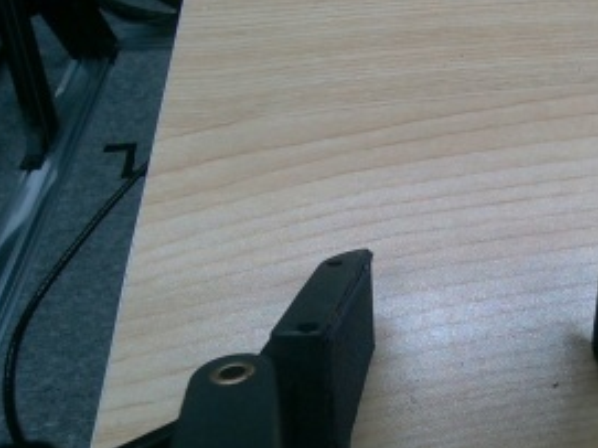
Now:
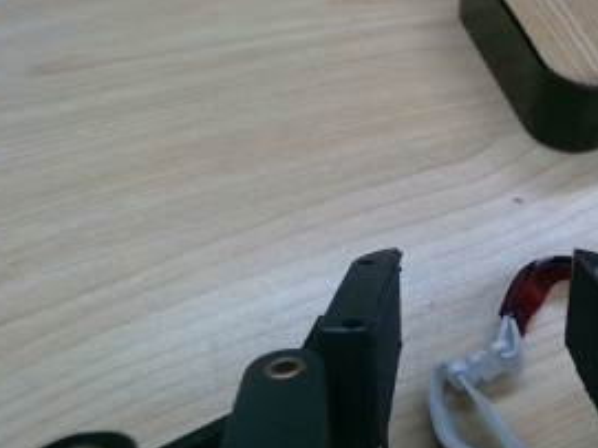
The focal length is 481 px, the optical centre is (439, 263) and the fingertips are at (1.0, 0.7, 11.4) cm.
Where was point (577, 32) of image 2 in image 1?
out of view
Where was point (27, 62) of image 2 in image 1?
out of view
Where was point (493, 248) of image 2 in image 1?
out of view
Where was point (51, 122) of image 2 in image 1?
out of view
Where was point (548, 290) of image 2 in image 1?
out of view
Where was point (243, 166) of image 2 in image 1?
[482, 56]
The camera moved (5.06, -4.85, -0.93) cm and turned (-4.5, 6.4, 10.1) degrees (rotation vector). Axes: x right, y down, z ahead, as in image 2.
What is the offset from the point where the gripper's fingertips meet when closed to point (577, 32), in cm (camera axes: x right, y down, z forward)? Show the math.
Match in image 1: out of view, so can't triangulate
Depth ~ 18.3 cm
Right of the camera = (x - centre x) * depth / focal length = (577 - 439) * 18.3 / 481 = 5.3 cm
Down from the camera = (y - centre y) * depth / focal length = (32 - 263) * 18.3 / 481 = -8.8 cm
Offset = (right, down, depth) - fingertips = (5.3, -8.8, 18.3) - (1.0, 0.7, 11.4) = (4.3, -9.5, 6.9) cm
Would the fingertips close on that exact spot? no
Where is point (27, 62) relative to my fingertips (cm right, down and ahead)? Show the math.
Match in image 1: out of view, so can't triangulate
Depth ~ 18.3 cm
Right of the camera = (x - centre x) * depth / focal length = (27 - 439) * 18.3 / 481 = -15.7 cm
Down from the camera = (y - centre y) * depth / focal length = (62 - 263) * 18.3 / 481 = -7.6 cm
Offset = (right, down, depth) - fingertips = (-15.7, -7.6, 18.3) - (1.0, 0.7, 11.4) = (-16.7, -8.3, 6.9) cm
Would the fingertips close on that exact spot? no
